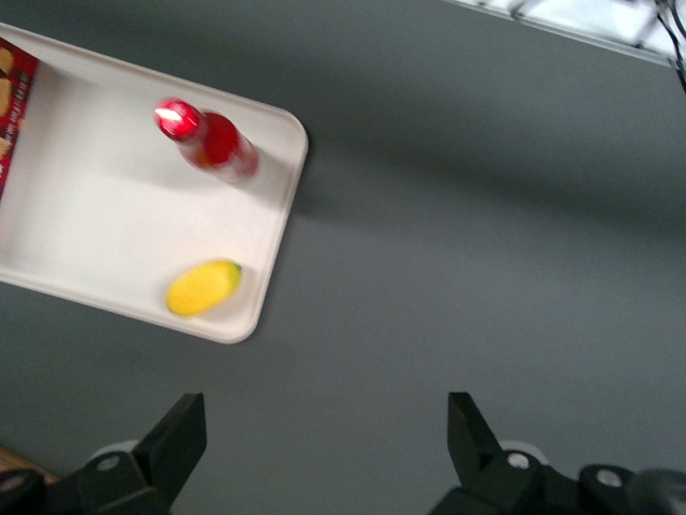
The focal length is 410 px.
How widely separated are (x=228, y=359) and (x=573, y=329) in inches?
16.41

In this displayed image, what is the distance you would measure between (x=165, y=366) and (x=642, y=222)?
596mm

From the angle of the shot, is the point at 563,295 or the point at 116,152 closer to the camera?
the point at 116,152

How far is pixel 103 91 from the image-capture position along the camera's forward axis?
45.8 centimetres

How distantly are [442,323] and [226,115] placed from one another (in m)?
0.346

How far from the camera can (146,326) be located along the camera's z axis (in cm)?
47.3

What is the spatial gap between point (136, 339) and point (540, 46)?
583 mm

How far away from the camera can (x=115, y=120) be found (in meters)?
0.461

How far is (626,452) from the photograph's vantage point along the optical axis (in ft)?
1.686

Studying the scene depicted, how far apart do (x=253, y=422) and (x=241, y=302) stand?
5.67 inches

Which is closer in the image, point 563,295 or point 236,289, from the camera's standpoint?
point 236,289

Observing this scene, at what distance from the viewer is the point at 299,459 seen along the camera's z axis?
1.612 ft

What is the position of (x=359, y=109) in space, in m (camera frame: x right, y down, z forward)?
(0.013, -0.170, 0.474)

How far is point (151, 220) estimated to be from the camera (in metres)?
0.467

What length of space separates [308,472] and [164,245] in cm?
31.7

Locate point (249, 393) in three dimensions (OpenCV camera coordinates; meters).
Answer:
(-0.116, 0.159, 0.484)

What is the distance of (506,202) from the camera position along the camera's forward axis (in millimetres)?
489

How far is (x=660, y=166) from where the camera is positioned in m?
0.497

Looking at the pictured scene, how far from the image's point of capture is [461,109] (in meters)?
0.480

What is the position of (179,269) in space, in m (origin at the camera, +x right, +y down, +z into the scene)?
(-0.193, 0.014, 0.471)
